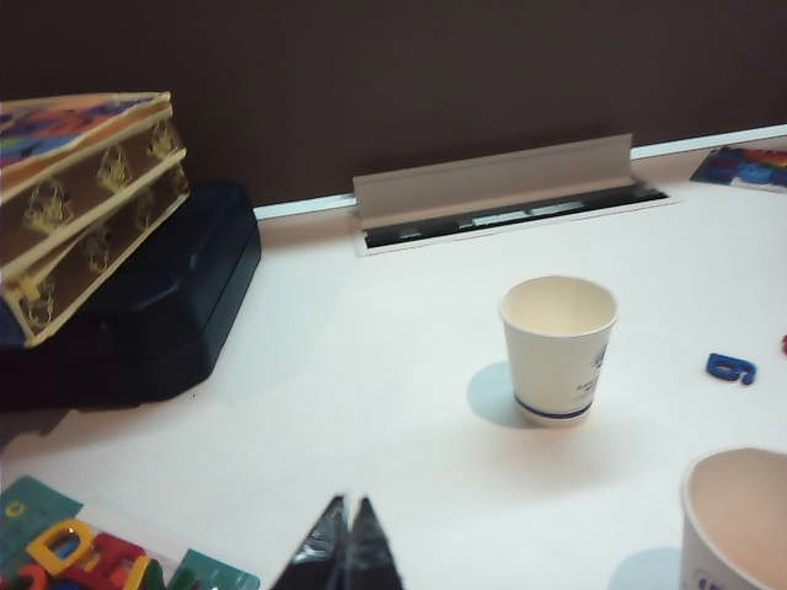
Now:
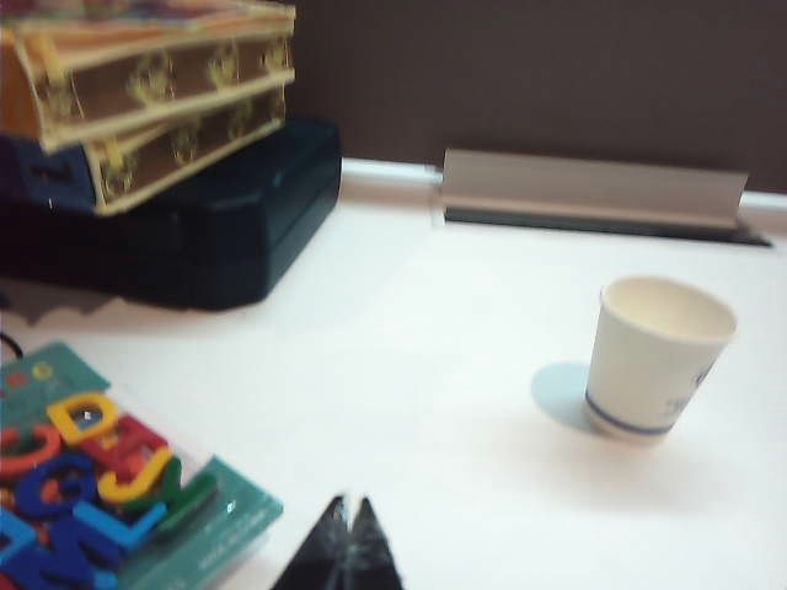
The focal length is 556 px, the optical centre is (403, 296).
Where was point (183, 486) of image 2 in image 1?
[166, 584]
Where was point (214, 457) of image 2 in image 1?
[190, 551]
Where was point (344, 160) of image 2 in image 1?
[259, 211]
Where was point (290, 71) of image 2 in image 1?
[181, 151]
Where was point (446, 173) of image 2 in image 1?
[359, 200]
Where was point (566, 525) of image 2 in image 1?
[513, 520]
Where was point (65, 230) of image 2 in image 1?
[3, 362]
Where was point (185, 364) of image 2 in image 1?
[147, 460]
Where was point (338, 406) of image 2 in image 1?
[297, 463]
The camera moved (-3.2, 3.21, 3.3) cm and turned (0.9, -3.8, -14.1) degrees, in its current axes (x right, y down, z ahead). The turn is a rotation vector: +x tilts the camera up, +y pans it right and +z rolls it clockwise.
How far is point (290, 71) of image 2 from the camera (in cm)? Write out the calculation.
In image 1: (181, 151)
Lens distortion: small
Without the rotation = (181, 151) rotated by (-0.9, 3.8, 14.1) degrees = (263, 119)
Parallax in y = 119 - 71 = 48 px
Pixels from centre = 119 - 296 = -177 px
Depth = (focal length · move down - pixels from centre · move ahead) / parallax = (556 · 3.21 - (-177) · 3.3) / 48 = (1784.76 - (-584.1)) / 48 = 2368.86 / 48 = 49.4 cm
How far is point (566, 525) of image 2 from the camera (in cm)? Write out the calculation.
In image 1: (513, 520)
Lens distortion: small
Without the rotation = (513, 520) rotated by (-0.9, 3.8, 14.1) degrees = (492, 558)
Parallax in x = 492 - 566 = -74 px
Pixels from centre = 492 - 403 = 89 px
Depth = (focal length · move right - pixels from centre · move ahead) / parallax = (556 · (-3.2) - 89 · 3.3) / (-74) = (-1779.2 - 293.7) / (-74) = -2072.9 / (-74) = 28.0 cm
